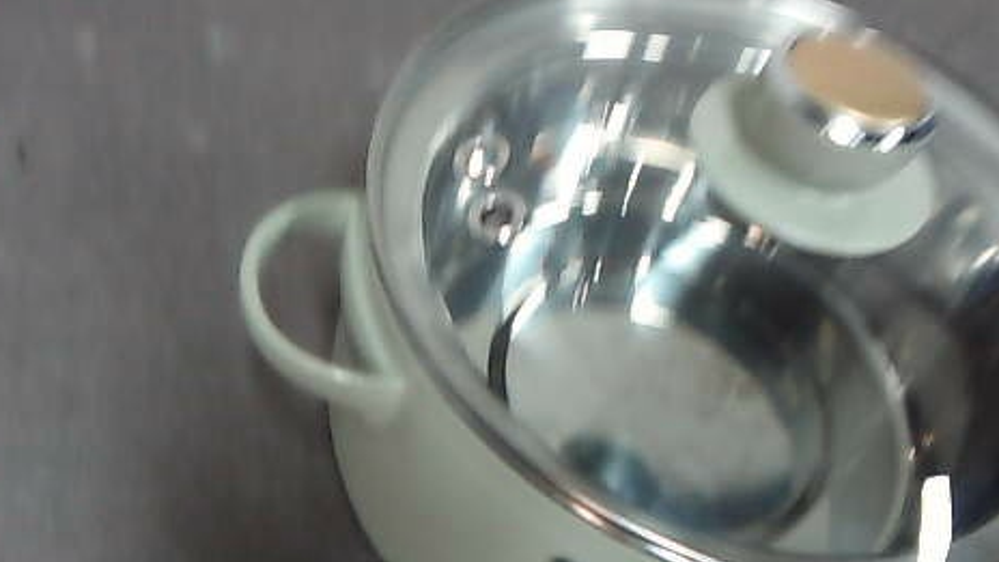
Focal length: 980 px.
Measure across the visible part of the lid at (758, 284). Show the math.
True size ≈ 14.6 cm
Opposite edges: (600, 526), (910, 54)
Size in the image = √((910 − 600)² + (526 − 54)²) = 565 px
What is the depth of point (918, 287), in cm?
36.4
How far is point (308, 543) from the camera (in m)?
0.363
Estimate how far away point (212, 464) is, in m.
0.374
